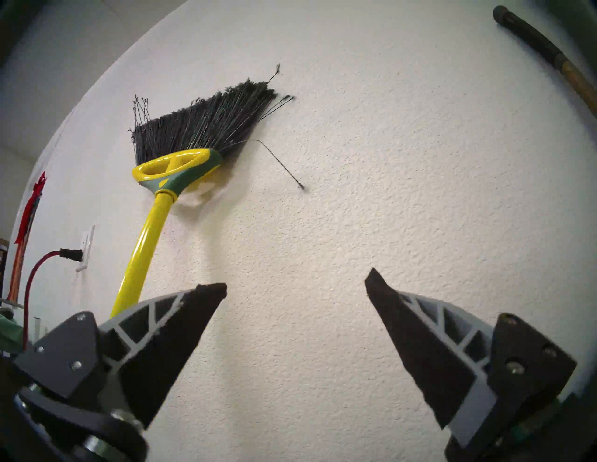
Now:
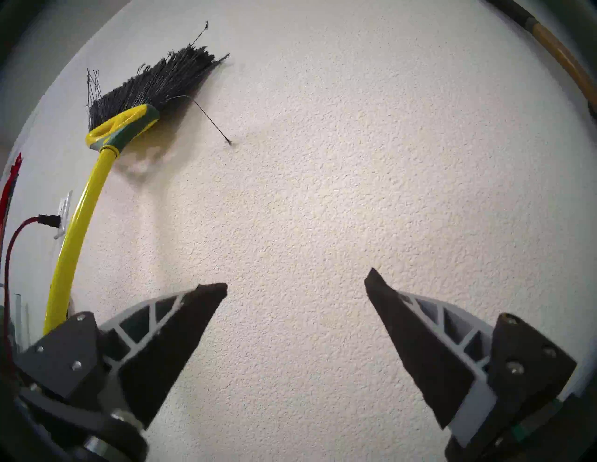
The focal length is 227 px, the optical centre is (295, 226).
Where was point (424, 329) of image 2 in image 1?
on the gripper
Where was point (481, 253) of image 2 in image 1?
hidden
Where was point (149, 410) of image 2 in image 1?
on the gripper
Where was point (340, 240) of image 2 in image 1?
hidden
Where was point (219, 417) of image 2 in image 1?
out of view
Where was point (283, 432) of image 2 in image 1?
out of view
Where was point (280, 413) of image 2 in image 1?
out of view
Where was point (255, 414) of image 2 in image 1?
out of view
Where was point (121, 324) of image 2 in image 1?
on the gripper
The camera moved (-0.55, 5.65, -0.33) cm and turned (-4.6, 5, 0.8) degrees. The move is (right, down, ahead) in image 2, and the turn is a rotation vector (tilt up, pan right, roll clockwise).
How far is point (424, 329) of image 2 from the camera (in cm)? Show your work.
In image 1: it moves with the camera, so can't triangulate
Depth: about 6.9 cm
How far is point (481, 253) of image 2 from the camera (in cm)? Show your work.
In image 1: hidden, so can't triangulate
Depth: about 18.8 cm
